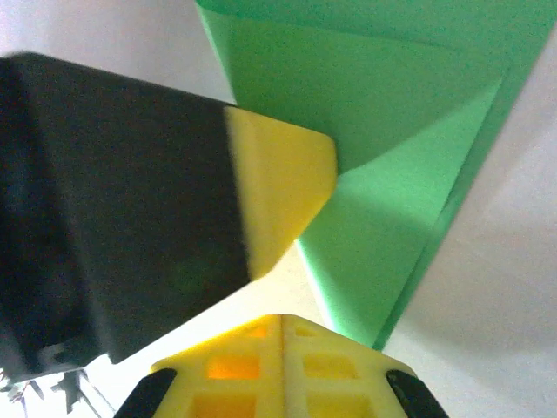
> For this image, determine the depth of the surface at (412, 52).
79 mm
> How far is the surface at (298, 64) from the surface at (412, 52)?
31 mm
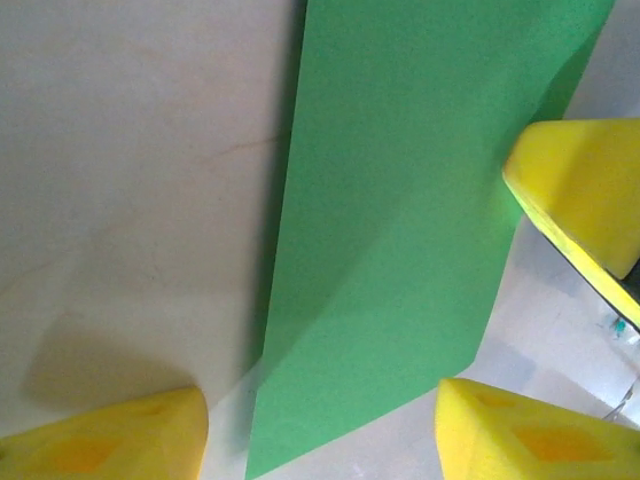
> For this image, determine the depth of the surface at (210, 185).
71 mm
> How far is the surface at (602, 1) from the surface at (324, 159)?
94 mm
